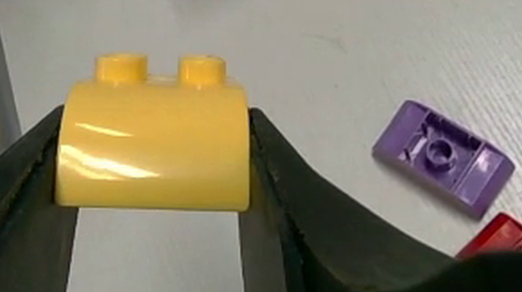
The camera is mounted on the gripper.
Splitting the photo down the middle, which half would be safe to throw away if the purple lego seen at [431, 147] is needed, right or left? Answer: left
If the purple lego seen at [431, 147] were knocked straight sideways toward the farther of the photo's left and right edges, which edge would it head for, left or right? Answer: left
